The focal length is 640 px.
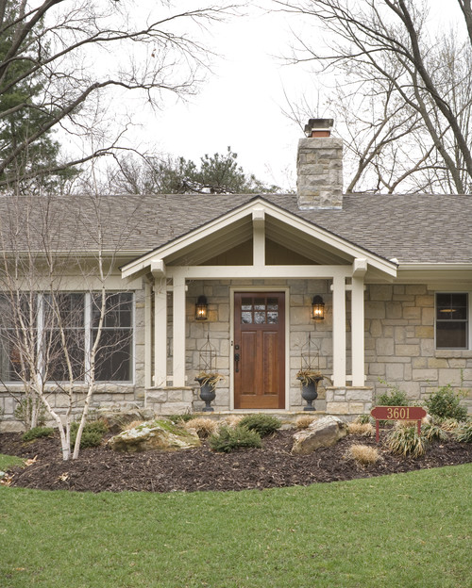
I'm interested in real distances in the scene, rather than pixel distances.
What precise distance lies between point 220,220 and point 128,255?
76.0 inches

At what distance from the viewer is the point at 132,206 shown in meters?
12.9

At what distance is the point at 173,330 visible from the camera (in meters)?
10.1

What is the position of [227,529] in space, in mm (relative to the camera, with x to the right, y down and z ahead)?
(-73, 1909, 5207)

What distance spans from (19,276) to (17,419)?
2266mm

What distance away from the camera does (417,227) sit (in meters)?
11.8

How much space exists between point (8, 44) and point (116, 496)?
16.0m

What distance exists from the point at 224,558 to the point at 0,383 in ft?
22.8

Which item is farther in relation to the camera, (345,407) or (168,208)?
(168,208)

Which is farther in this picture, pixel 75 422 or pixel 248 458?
pixel 75 422

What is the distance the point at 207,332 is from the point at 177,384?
1.40 m

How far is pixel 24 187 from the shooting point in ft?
44.0

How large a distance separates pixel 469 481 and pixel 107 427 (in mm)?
4733

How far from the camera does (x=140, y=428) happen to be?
25.1 feet

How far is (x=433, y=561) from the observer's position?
4531 mm

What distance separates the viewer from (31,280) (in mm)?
8234

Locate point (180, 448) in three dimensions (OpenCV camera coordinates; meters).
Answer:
(-0.65, 1.82, 7.58)

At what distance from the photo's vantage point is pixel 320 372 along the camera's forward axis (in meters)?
10.6

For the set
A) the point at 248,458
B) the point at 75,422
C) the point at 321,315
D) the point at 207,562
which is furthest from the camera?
the point at 321,315

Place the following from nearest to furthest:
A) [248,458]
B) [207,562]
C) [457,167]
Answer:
[207,562] → [248,458] → [457,167]

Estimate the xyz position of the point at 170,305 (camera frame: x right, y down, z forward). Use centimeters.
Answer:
(-111, 20, 1084)

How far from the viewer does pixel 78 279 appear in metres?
10.5
